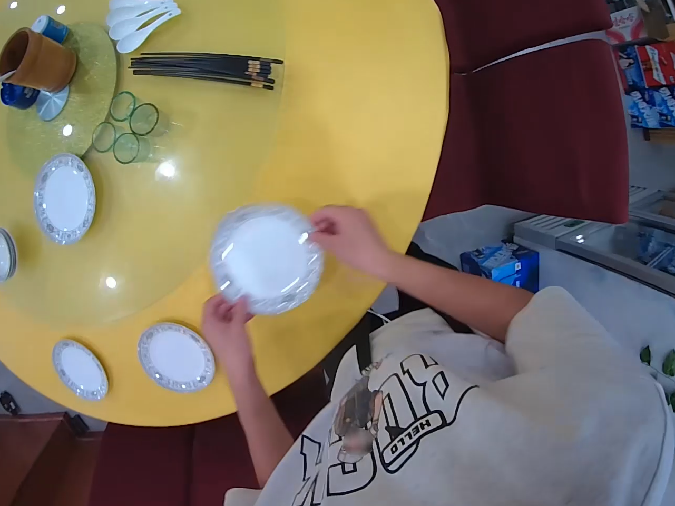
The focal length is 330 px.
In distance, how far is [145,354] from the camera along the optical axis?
57.6cm

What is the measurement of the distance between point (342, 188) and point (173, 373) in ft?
1.716

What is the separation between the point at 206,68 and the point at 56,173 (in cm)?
35.8

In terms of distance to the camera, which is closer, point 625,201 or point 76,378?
point 625,201

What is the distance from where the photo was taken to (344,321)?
633mm

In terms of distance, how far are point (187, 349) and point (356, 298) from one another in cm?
36.2

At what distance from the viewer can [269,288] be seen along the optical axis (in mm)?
492

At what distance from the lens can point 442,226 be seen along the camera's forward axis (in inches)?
59.29

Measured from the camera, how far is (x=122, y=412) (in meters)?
0.572

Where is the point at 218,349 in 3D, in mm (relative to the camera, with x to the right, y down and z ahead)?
(-178, 145, 448)

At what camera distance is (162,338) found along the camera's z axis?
22.87 inches

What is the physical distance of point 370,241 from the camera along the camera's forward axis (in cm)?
42.3

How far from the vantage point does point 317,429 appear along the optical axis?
351 millimetres

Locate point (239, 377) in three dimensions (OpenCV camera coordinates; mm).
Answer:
(-143, 181, 434)

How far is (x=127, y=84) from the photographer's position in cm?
45.3

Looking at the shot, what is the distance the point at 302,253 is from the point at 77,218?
440mm

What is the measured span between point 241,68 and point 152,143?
0.201 meters

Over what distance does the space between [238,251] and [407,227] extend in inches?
12.50

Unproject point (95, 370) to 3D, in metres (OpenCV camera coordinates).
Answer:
(-0.567, 0.275, 0.565)
